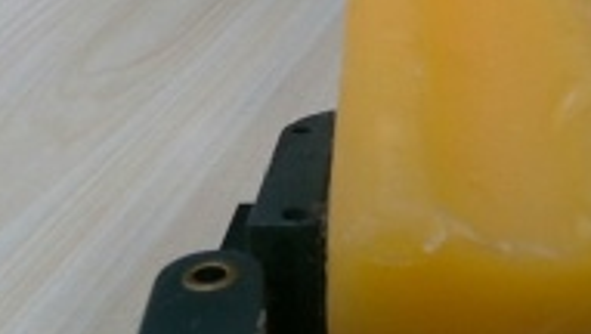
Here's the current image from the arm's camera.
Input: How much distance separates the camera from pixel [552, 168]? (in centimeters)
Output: Somewhere near 6.3 centimeters.
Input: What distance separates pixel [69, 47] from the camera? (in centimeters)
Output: The depth is 26.8 centimeters.
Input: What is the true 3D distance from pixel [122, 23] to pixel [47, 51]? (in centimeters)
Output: Approximately 2.9 centimeters.
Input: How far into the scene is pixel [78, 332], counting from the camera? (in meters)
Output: It's 0.194 meters away.
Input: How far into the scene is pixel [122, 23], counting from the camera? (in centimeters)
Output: Close to 27.5 centimeters.
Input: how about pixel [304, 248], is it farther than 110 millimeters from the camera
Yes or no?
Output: No
